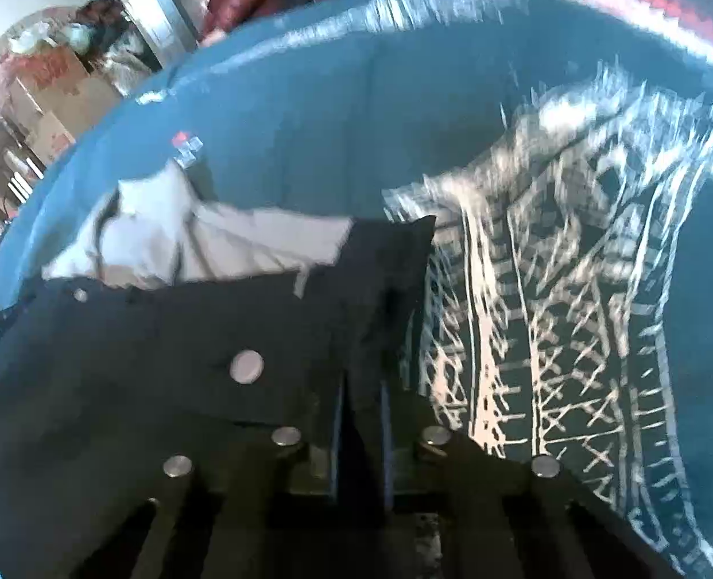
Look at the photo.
The image puts pixel <368, 39> at a depth of 340 millimeters.
The image puts pixel <321, 190> at a depth of 207 millimeters.
The image puts pixel <173, 214> at a depth of 235 millimeters.
The image puts pixel <516, 107> at a depth of 167 millimeters.
The image puts pixel <293, 70> at a depth of 343 millimeters.
The image puts pixel <227, 268> at a depth of 200 millimeters.
The camera sees pixel <468, 191> at a depth of 162 millimeters.
